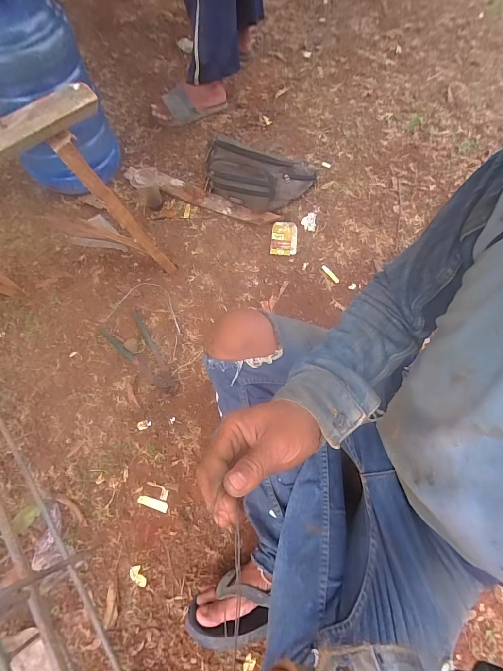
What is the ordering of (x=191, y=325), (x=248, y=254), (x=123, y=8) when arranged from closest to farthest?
(x=191, y=325), (x=248, y=254), (x=123, y=8)

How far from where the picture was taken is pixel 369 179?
2.995ft

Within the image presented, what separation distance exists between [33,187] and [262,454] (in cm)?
107.0

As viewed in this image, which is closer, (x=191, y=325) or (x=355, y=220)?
(x=191, y=325)

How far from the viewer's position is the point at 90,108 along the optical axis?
0.449m

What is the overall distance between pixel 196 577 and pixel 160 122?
120.4 cm

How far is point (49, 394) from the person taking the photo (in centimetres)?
68.1

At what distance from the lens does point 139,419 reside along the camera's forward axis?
0.659 m

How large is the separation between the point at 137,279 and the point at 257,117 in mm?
694

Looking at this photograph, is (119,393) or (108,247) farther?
(108,247)

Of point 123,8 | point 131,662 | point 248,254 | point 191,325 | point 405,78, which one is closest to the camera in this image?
point 131,662

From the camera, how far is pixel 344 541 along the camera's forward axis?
449mm

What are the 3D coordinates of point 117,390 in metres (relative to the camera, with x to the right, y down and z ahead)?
(-0.293, 0.120, 0.682)

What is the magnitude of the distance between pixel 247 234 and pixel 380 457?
0.631m

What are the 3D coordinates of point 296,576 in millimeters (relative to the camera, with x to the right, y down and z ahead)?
(59, 317, 412)

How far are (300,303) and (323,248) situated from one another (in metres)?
0.172

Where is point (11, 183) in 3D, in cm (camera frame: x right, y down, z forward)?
(-70.9, -44.9, 92.5)

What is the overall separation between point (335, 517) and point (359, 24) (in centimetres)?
175.0

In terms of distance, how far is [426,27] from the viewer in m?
1.259

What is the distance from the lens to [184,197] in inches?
34.81

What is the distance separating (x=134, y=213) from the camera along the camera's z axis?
2.890 ft

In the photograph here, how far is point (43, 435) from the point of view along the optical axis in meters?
0.649

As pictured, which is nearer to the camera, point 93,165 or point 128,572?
point 128,572
